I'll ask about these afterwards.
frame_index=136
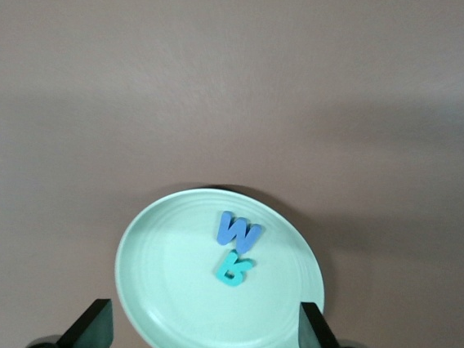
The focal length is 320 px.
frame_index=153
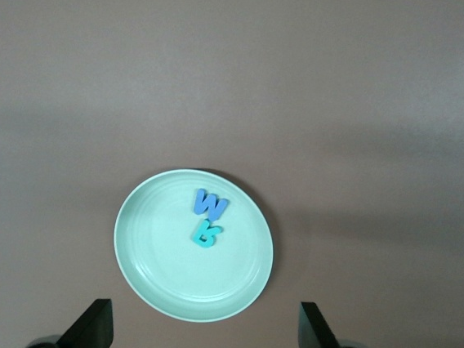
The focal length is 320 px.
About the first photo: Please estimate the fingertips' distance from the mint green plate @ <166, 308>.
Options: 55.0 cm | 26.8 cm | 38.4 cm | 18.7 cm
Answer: 18.7 cm
